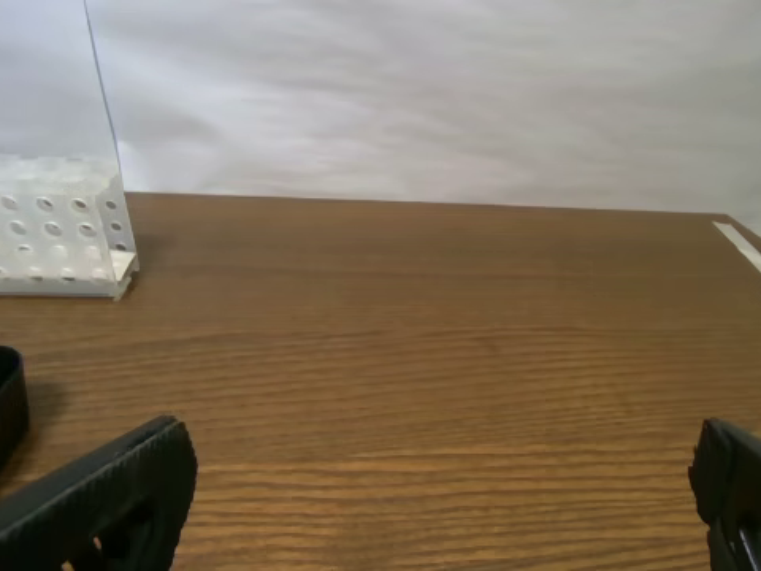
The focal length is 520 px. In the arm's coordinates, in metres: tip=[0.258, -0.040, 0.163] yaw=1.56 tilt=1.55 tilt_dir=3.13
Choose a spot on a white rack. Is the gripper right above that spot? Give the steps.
White rack: at (34, 221)
Spot straight below the gripper: below the picture
Offset right in the picture ≈ -0.291 m
Offset up in the picture ≈ 0.267 m
Picture right, in the arm's axes = (cos(yaw), sin(yaw)) = (cos(1.56), sin(1.56)) = (0.011, 1.000)
Picture up, in the arm's axes = (-sin(yaw), cos(yaw)) = (-1.000, 0.011)
Move = offset right × picture right + offset up × picture up = -0.291 × (0.011, 1.000) + 0.267 × (-1.000, 0.011) = (-0.270, -0.288) m
Target = tip + move = (0.258, -0.040) + (-0.270, -0.288) = (-0.012, -0.328) m
Length of the move = √((-0.270)² + (-0.288)²) = 0.395 m
Lined up (within 0.02 m)? 0.395 ≥ 0.02, so no
